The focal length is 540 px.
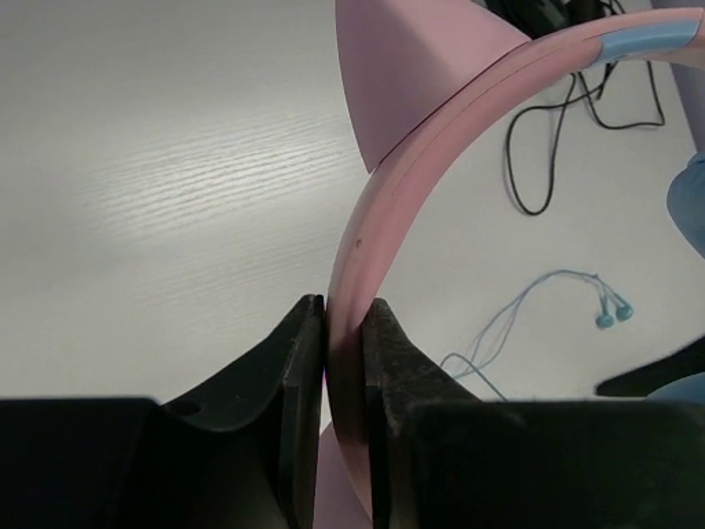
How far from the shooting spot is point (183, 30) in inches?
17.09

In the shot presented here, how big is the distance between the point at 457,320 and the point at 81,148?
0.356m

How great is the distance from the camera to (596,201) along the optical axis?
24.91 inches

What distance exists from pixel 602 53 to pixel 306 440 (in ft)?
0.347

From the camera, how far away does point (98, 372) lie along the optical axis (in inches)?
15.08

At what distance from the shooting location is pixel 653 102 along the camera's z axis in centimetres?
70.3

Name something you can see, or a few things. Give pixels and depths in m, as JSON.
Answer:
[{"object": "pink headband", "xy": [471, 83], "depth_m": 0.118}]

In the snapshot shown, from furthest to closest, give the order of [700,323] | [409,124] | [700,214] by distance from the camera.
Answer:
1. [700,323]
2. [700,214]
3. [409,124]

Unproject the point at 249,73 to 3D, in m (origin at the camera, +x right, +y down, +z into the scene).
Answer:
(-0.088, -0.163, 0.456)

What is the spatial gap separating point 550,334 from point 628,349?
0.129m

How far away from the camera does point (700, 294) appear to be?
0.705 meters

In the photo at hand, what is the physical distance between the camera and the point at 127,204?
403 millimetres

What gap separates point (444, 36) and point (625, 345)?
1.990ft

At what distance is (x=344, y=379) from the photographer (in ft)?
0.422

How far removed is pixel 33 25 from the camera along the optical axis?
15.21 inches

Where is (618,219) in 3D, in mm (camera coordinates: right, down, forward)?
(326, -55, 647)

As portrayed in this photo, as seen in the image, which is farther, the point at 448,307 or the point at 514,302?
the point at 514,302

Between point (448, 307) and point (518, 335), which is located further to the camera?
point (518, 335)
